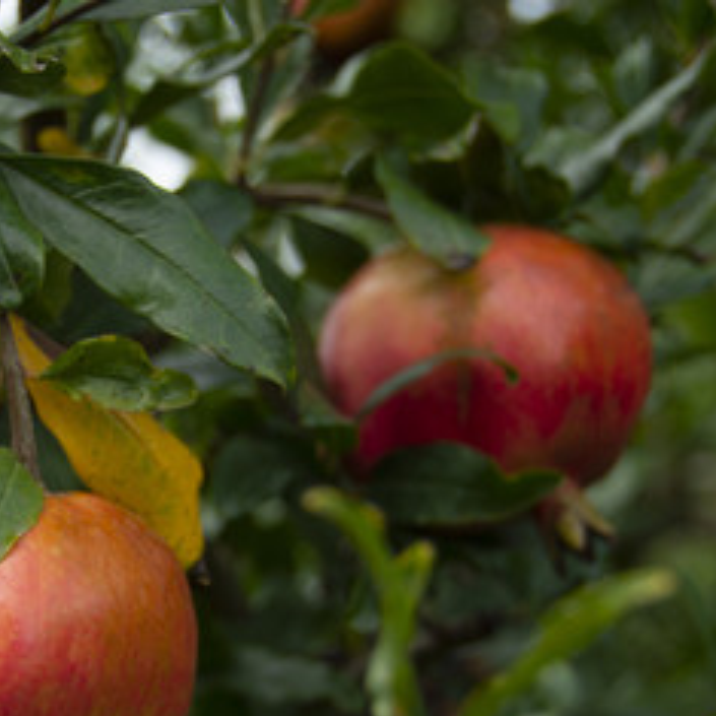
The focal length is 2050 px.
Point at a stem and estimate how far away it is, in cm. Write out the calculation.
Pixel: (19, 400)
Endpoints: (4, 315), (38, 482)
Size in pixels = √((38 - 4)² + (482 - 315)²) = 170 px
True size ≈ 4.0 cm
Depth = focal length × true size / size in pixels = 2050 × 4.0 / 170 = 48.2 cm
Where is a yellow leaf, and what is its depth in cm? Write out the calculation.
Pixel: (123, 455)
Endpoints: (13, 336), (199, 531)
Size in pixels = √((199 - 13)² + (531 - 336)²) = 269 px
True size ≈ 6.5 cm
Depth = focal length × true size / size in pixels = 2050 × 6.5 / 269 = 49.5 cm
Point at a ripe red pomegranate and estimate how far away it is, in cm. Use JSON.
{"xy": [10, 677], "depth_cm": 43.9}
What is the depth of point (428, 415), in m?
0.568
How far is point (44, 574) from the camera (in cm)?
44.6
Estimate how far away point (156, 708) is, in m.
0.463
